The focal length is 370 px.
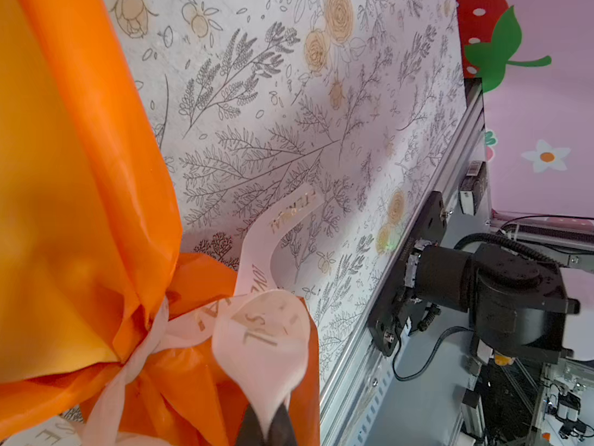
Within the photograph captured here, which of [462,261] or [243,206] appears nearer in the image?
[243,206]

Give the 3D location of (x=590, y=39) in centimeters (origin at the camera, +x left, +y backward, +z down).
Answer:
(-36.3, -48.2, -21.5)

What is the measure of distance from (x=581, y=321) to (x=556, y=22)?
14.26 inches

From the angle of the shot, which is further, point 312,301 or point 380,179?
point 380,179

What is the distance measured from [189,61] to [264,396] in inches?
6.37

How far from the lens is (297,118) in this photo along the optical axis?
26.2 cm

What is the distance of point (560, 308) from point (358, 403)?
20.6 cm

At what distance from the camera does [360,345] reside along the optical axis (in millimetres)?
394

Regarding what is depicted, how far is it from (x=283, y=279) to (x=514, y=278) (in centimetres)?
21.6

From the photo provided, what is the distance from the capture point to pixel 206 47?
0.194 m

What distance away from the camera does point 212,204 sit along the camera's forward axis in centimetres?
21.4

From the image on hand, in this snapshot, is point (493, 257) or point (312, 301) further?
point (493, 257)

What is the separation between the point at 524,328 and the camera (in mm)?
341

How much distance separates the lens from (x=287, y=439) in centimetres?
7.9

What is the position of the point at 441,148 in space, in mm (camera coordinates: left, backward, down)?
(-188, -499, -93)

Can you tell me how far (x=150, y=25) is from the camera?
167 millimetres

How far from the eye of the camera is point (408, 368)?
20.14 inches

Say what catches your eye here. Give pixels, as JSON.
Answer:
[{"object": "cream ribbon", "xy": [264, 338]}]
